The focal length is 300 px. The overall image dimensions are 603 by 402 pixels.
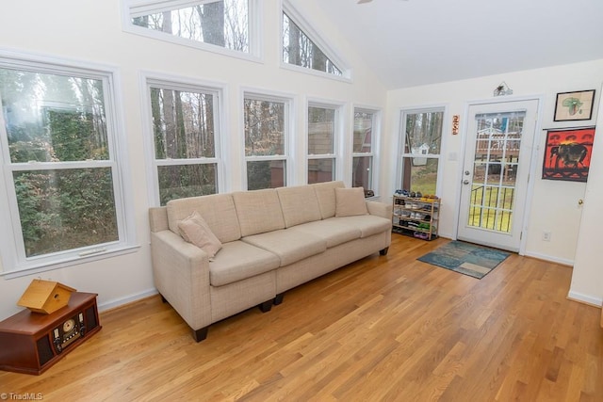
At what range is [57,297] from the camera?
6.79 feet

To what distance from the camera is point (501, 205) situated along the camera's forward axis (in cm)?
407

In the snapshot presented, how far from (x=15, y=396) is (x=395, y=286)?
2.88m

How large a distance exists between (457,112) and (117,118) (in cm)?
419

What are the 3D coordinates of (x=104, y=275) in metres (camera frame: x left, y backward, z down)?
(1.66, -2.53, 0.62)

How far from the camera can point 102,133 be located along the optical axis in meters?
2.50

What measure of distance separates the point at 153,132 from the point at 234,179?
90 centimetres

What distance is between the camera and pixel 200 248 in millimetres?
2393

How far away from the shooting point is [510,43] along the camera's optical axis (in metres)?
3.36

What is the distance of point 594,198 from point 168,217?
3.71 meters

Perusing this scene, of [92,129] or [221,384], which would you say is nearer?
[221,384]

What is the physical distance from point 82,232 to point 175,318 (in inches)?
41.3

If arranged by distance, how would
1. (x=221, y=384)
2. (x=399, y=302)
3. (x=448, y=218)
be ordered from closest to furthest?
(x=221, y=384)
(x=399, y=302)
(x=448, y=218)

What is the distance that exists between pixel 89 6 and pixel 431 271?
12.9 feet

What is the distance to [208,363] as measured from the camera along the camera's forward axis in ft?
6.43

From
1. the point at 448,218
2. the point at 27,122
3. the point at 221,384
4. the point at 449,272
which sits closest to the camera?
the point at 221,384

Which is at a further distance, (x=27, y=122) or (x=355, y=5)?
(x=355, y=5)

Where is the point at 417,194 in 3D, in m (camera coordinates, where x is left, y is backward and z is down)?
(-1.82, -4.71, -0.10)

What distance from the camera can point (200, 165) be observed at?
3.09 m

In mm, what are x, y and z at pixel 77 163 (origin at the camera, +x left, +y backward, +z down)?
(1760, -2375, -296)

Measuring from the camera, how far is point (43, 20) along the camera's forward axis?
206 centimetres

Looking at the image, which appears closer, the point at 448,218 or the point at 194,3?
the point at 194,3

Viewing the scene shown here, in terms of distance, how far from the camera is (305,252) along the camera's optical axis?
275 cm
